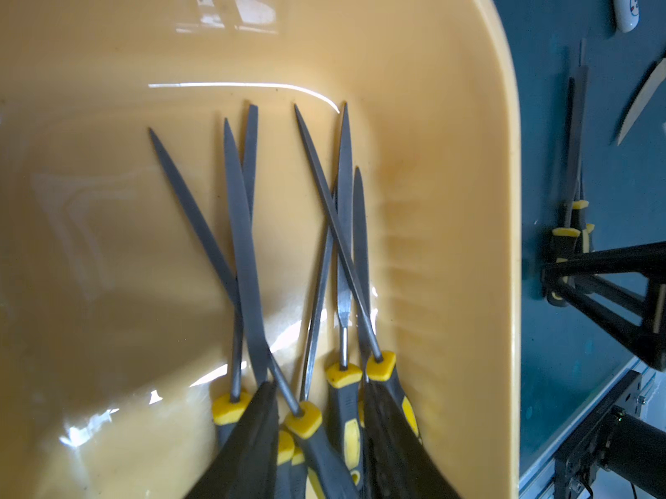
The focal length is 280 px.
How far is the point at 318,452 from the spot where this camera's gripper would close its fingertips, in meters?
0.034

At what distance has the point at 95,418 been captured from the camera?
93mm

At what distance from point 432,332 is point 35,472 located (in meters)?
0.145

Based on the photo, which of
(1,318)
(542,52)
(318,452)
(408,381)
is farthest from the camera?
(542,52)

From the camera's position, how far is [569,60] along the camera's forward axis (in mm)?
212

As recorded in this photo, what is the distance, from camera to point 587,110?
0.234 meters

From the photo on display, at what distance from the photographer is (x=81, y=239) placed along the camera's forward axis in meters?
0.085

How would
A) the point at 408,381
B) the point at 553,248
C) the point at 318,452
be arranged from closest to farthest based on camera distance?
the point at 318,452, the point at 408,381, the point at 553,248

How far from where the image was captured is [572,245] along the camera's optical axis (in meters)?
0.222

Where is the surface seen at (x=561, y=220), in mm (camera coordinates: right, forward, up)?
(187, 234, 23)

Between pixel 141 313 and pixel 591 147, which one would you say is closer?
pixel 141 313

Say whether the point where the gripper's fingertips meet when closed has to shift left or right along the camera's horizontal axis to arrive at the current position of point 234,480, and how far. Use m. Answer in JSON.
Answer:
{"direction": "left", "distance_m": 0.018}

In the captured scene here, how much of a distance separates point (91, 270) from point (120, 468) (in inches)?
2.66

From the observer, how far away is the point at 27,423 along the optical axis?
0.084 meters

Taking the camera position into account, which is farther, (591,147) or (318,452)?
(591,147)

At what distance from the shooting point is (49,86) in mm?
76

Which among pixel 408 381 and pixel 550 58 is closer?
pixel 408 381

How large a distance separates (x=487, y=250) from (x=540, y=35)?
189 millimetres

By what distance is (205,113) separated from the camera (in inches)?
3.80

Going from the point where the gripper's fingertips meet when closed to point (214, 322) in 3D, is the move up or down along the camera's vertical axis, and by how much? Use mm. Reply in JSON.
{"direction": "up", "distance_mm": 22}

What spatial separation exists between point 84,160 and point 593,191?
1.169 feet

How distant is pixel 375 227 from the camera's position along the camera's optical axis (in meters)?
0.135

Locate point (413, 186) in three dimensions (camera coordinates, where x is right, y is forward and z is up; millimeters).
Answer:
(33, 115, 24)

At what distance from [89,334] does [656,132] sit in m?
0.508

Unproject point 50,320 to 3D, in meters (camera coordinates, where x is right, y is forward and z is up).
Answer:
(-0.087, 0.084, -0.020)

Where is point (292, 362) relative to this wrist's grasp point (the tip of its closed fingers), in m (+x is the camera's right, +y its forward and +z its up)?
(-0.016, 0.030, 0.001)

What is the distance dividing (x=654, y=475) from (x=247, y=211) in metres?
0.463
